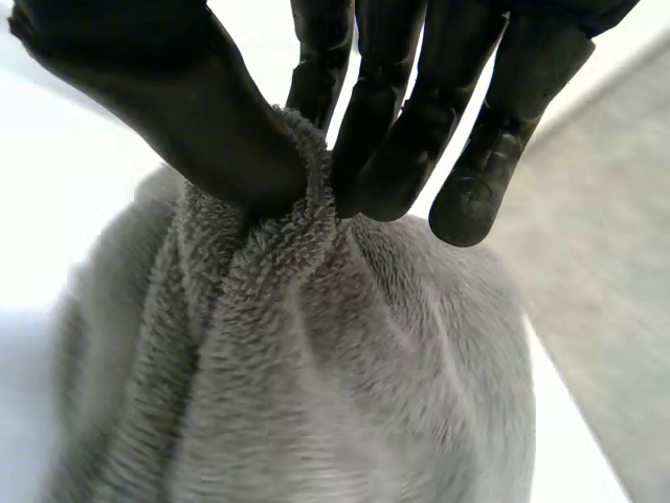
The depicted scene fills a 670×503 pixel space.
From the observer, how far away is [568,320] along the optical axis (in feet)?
2.201

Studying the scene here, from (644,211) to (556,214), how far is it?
0.133m

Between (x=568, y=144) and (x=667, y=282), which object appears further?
(x=568, y=144)

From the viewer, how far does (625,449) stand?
1.840ft

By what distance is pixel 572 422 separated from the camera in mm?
582

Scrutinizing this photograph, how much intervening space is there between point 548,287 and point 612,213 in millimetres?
160

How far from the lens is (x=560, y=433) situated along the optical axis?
0.526 meters

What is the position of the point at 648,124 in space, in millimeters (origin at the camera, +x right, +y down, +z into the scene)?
(537, -210, 692)

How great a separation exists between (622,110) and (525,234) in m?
0.273

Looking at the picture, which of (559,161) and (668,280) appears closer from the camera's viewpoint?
(668,280)

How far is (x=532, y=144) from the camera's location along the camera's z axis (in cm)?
84.3

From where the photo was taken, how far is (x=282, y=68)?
24.83 inches

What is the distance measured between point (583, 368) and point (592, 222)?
0.245 m

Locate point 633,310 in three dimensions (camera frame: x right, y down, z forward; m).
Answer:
(0.452, 0.094, 0.611)

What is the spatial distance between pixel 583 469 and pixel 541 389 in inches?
4.16

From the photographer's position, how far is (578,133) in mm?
777

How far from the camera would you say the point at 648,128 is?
69.0 centimetres

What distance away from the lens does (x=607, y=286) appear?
64.8 cm

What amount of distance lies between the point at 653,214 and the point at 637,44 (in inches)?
13.61

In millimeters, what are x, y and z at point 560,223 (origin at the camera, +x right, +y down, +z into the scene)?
(414, -44, 740)
